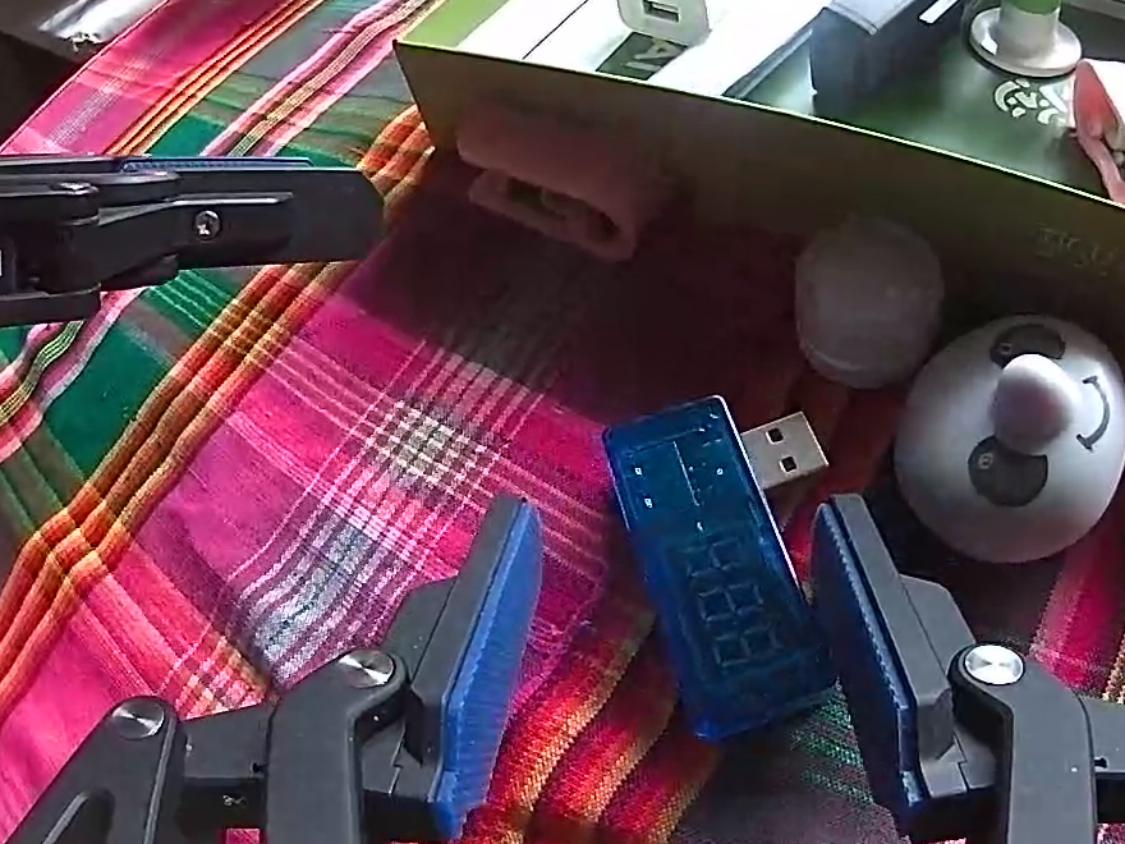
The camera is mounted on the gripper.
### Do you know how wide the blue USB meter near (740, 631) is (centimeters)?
2.1 centimeters

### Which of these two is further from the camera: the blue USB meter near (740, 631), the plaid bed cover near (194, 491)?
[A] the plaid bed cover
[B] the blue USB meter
A

